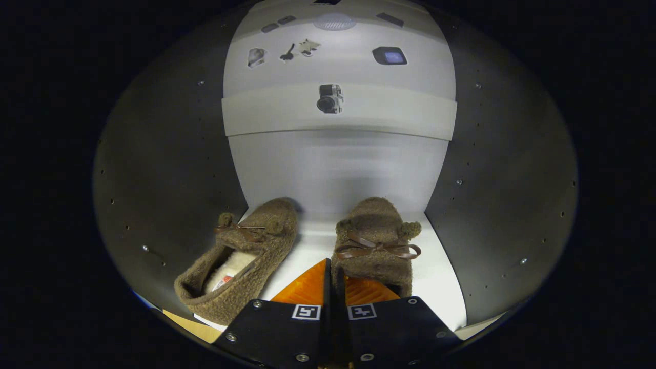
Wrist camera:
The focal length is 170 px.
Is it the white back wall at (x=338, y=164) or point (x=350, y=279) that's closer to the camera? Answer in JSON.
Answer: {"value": "point (x=350, y=279)"}
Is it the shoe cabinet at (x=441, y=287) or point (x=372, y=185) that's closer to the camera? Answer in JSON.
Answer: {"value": "shoe cabinet at (x=441, y=287)"}
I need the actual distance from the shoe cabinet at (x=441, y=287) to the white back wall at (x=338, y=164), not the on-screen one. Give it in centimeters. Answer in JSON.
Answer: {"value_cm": 25.6}
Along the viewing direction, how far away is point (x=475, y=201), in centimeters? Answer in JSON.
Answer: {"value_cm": 15.7}
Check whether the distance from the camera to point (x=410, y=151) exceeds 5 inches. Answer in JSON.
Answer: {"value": true}
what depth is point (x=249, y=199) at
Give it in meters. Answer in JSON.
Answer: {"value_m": 0.293}
